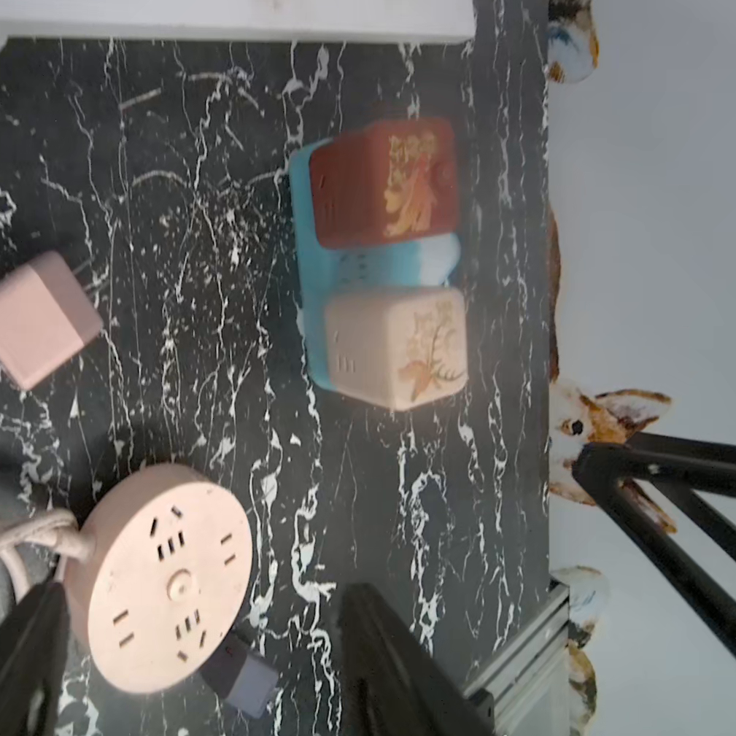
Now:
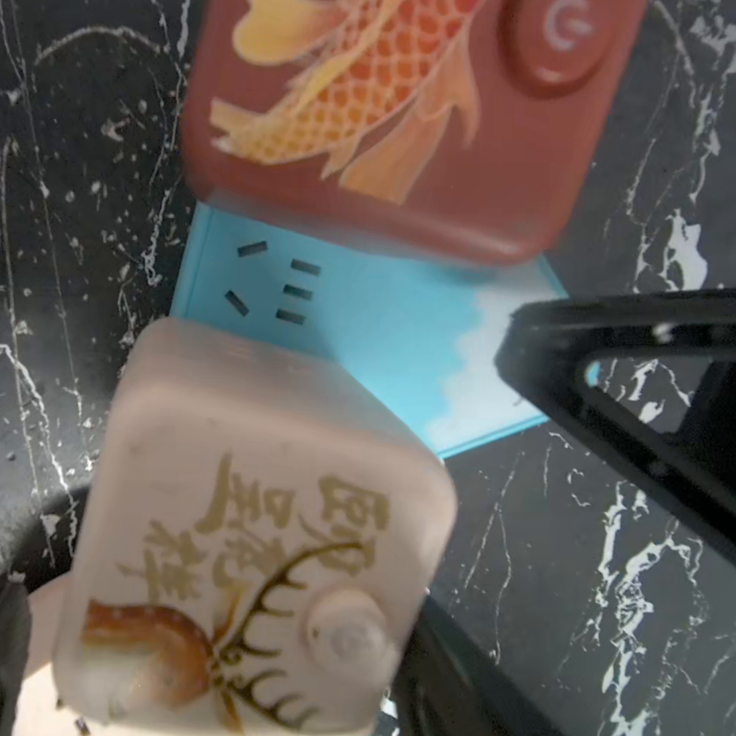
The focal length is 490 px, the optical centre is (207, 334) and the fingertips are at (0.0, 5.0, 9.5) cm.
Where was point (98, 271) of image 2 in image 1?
[153, 293]
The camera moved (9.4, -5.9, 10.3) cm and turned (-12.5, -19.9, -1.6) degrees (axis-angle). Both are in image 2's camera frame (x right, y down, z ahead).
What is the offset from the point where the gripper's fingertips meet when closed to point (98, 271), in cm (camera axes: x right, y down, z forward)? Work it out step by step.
Same point in image 1: (153, 293)
Lens distortion: small
Corrected for the turn = (153, 293) rotated by (12.5, 19.9, 1.6) degrees = (331, 179)
Disparity in x = 331 - 98 = 233 px
Pixels from centre = 331 - 207 = 124 px
Depth = (focal length × move right - pixels from centre × move ahead) / disparity = (490 × 9.4 - 124 × 10.3) / 233 = (4606 - 1277.2) / 233 = 3328.8 / 233 = 14.3 cm
Right of the camera = (x - centre x) × depth / focal length = (98 - 207) × 14.3 / 490 = -3.2 cm
Down from the camera = (y - centre y) × depth / focal length = (271 - 334) × 14.3 / 490 = -1.8 cm
Offset = (right, down, depth) - fingertips = (-3.2, -1.8, 14.3) - (0.0, 5.0, 9.5) = (-3.2, -6.8, 4.8) cm
Between the fingers? no
